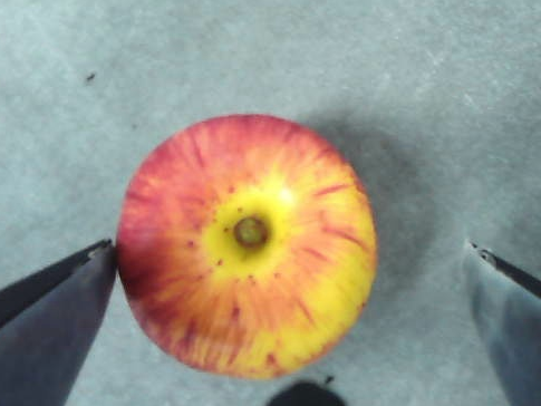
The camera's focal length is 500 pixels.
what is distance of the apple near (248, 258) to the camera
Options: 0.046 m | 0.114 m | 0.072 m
0.114 m
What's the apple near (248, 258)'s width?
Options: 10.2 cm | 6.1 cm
6.1 cm
